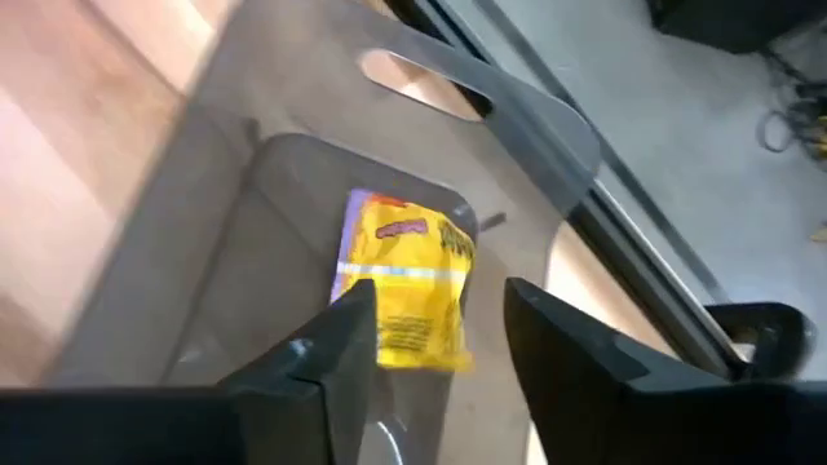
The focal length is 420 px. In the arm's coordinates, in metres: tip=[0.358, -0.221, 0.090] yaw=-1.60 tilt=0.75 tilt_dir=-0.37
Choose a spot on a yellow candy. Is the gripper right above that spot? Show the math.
Yellow candy: pixel (407, 279)
Where the gripper would land: (373, 335)
Offset right in the image ≈ 0.010 m
Offset up in the image ≈ 0.023 m
Image right, in the arm's axes = (cos(yaw), sin(yaw)) = (cos(-1.60), sin(-1.60)) = (-0.029, -1.000)
Image up, in the arm's axes = (-sin(yaw), cos(yaw)) = (1.000, -0.029)
Move = offset right × image right + offset up × image up = 0.010 × (-0.029, -1.000) + 0.023 × (1.000, -0.029) = (0.023, -0.011) m
Target = tip + move = (0.358, -0.221) + (0.023, -0.011) = (0.381, -0.232) m
Distance to move = √(0.023² + (-0.011)²) = 0.025 m
Lined up (within 0.02 m)? 0.025 ≥ 0.02, so no
